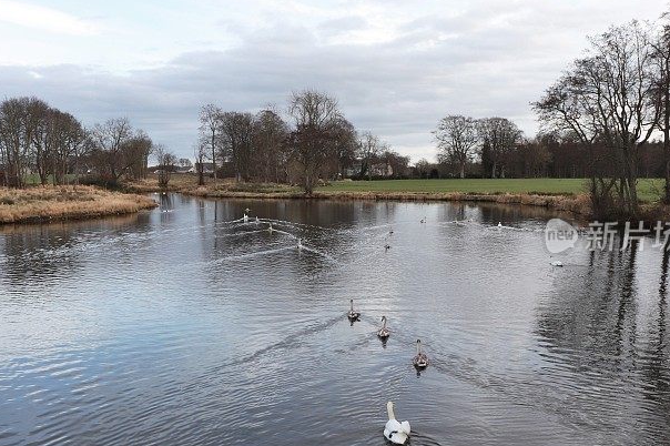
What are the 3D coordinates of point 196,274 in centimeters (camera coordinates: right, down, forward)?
(-517, 194, 2211)

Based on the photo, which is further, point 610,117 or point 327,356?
point 610,117

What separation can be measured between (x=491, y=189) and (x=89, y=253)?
2210 inches

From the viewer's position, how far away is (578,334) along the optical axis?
14205 millimetres

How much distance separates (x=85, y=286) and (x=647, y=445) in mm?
17383

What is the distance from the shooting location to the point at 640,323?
15.1m

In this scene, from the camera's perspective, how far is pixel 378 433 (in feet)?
29.8

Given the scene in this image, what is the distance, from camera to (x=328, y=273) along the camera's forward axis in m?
22.2

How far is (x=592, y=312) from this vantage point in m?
16.4

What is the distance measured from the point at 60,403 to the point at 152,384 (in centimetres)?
158

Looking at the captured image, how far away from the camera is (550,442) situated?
8638mm

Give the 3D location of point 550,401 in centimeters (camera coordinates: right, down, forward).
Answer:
(378, 312, 1015)

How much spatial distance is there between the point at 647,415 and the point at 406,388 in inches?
158

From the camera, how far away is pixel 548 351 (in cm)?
1289

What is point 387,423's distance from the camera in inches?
351

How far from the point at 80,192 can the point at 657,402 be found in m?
53.4

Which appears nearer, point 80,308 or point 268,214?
point 80,308

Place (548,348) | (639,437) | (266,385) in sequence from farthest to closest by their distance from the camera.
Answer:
(548,348) → (266,385) → (639,437)

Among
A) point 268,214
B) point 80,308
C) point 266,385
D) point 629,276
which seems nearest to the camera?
point 266,385

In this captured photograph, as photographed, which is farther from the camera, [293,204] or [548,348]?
[293,204]

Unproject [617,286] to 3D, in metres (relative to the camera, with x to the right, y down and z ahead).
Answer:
(9.59, 2.17, 19.73)

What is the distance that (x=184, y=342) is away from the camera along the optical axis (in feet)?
45.2

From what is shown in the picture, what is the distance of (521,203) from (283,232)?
101 ft
